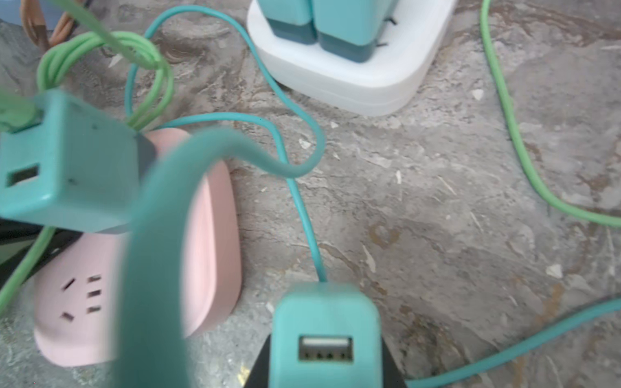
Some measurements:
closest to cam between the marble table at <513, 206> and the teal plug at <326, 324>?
The teal plug
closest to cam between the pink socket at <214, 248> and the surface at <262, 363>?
The surface at <262, 363>
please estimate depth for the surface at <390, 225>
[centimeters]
13.7 centimeters
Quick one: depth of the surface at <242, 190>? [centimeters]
15.7 centimeters
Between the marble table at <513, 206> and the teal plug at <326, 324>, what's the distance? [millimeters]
115 millimeters
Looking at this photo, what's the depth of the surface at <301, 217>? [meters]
0.146 meters
